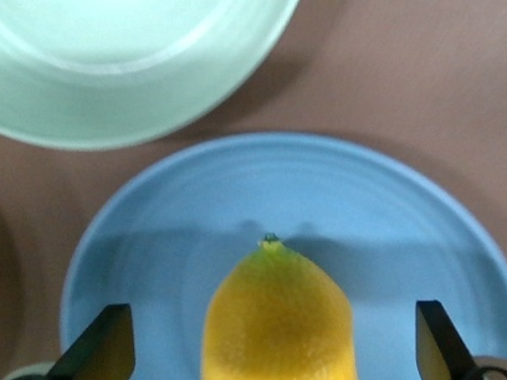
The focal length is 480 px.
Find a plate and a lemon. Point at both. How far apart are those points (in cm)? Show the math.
Plate: at (397, 242), depth ≈ 19.9 cm
Lemon: at (277, 342), depth ≈ 16.1 cm
Offset in the image plane ≈ 5.3 cm
Depth offset = 19.9 - 16.1 = 3.8 cm
Straight-line distance = √(offset in the image plane² + depth offset²) = √(5.3² + 3.8²) = 6.5 cm
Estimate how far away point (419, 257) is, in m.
0.199
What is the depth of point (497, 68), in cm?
18.8
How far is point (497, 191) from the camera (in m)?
0.197
